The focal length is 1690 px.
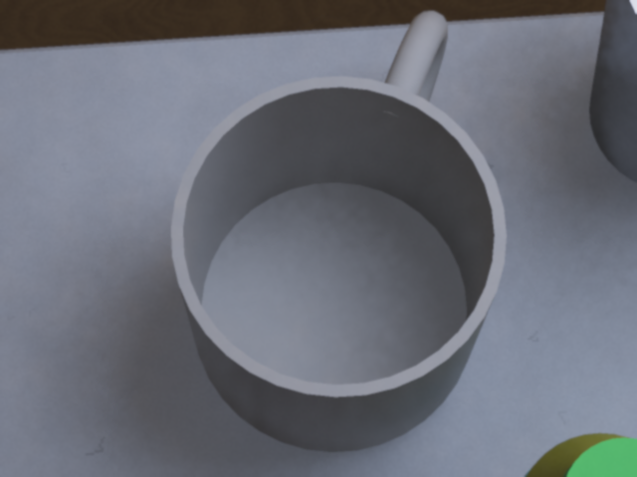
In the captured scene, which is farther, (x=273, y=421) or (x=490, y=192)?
(x=273, y=421)

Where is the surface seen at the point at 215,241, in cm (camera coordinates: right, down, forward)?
(-3.0, 0.1, 49.4)

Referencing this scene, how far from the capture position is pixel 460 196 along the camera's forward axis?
0.460m

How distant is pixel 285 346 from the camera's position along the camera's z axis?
49.5cm

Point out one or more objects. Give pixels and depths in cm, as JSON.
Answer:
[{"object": "mug", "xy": [339, 252], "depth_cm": 50.4}]

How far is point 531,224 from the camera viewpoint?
0.511m

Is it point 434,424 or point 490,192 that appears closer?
point 490,192

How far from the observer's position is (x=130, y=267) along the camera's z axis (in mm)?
506

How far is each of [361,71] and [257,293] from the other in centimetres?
7.9

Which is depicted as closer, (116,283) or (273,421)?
(273,421)

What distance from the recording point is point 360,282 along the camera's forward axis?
19.73 inches

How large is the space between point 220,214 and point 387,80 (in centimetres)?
6.6

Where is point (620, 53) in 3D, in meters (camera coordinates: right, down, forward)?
(0.079, -0.048, 0.442)

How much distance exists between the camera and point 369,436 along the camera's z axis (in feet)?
1.552

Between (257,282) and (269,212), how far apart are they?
0.022 m

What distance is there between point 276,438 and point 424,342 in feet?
0.169

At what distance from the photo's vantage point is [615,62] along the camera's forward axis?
45.1cm

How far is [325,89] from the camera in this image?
43.7 cm
